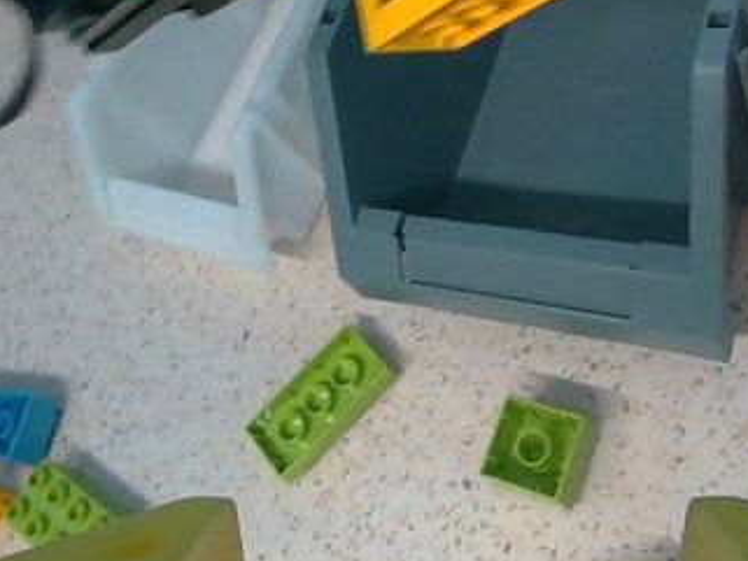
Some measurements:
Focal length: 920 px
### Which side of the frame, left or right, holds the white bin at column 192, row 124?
left

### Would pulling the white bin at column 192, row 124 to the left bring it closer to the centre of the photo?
no

